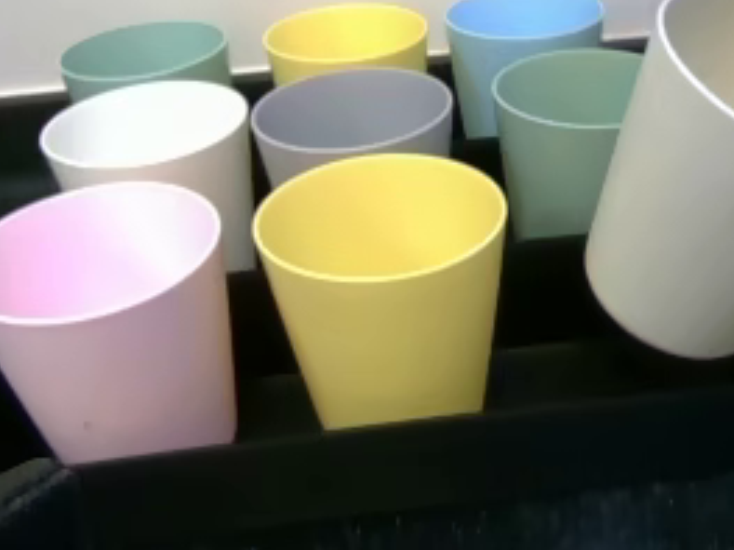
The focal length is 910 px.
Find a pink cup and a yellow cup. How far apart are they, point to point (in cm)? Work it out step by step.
Pink cup: at (90, 272), depth: about 29.3 cm
Yellow cup: at (378, 230), depth: about 30.1 cm
Difference in the image plane: about 9.4 cm
Depth difference = 30.1 - 29.3 = 0.8 cm
Distance = sqrt(difference in the image plane^2 + depth difference^2) = sqrt(9.4^2 + 0.8^2) = 9.4 cm
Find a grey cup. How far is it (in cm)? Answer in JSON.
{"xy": [353, 113], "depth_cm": 36.7}
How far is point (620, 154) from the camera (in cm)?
25.5
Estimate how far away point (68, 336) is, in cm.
23.6
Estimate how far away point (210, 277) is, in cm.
26.3
